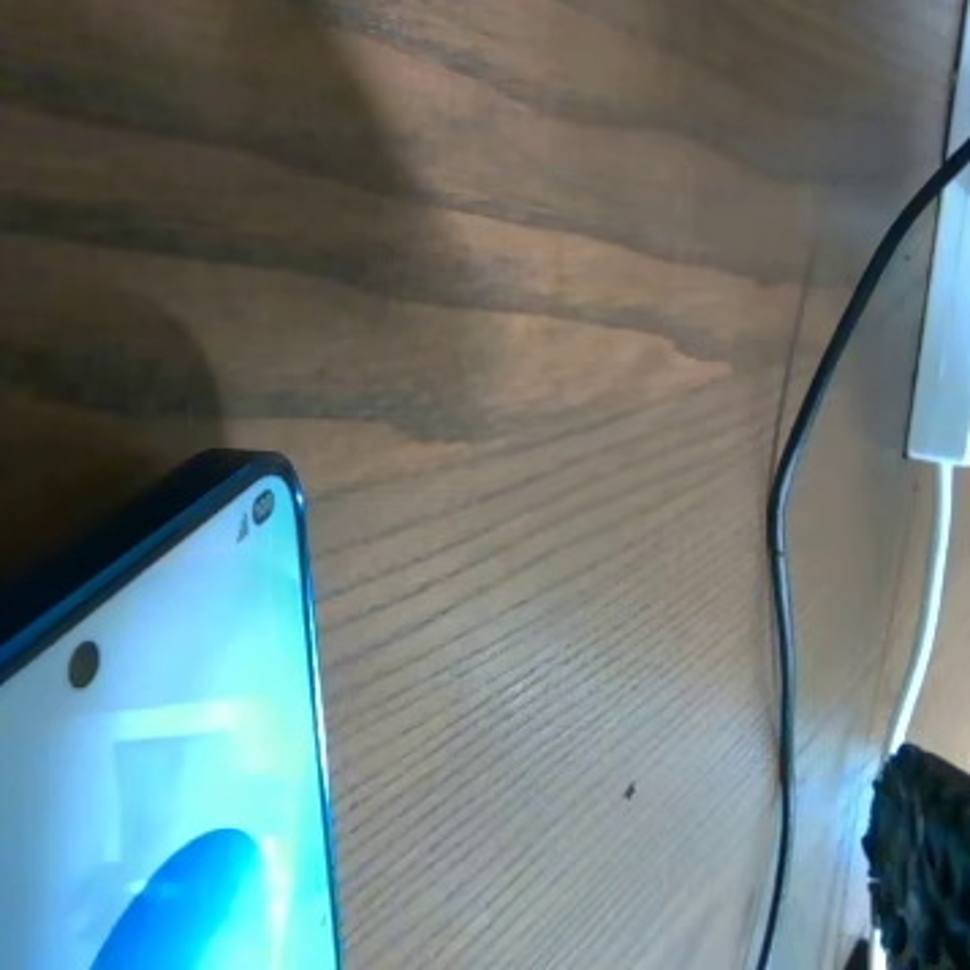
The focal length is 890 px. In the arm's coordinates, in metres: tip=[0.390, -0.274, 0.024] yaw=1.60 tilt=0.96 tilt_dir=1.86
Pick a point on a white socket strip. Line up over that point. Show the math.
White socket strip: at (965, 305)
Spot straight below the gripper: (349, 734)
Error right in the image ≈ 0.340 m
Error up in the image ≈ 0.040 m
Image right, in the arm's axes = (cos(yaw), sin(yaw)) = (cos(1.60), sin(1.60)) = (-0.029, 1.000)
Image up, in the arm's axes = (-sin(yaw), cos(yaw)) = (-1.000, -0.029)
Move = error right * image right + error up * image up = 0.340 * (-0.029, 1.000) + 0.040 * (-1.000, -0.029) = (-0.050, 0.339) m
Goal = tip + move = (0.390, -0.274) + (-0.050, 0.339) = (0.340, 0.065) m
Length of the move = sqrt((-0.050)^2 + 0.339^2) = 0.343 m
Lined up already (within 0.02 m)? 0.343 >= 0.02, so no
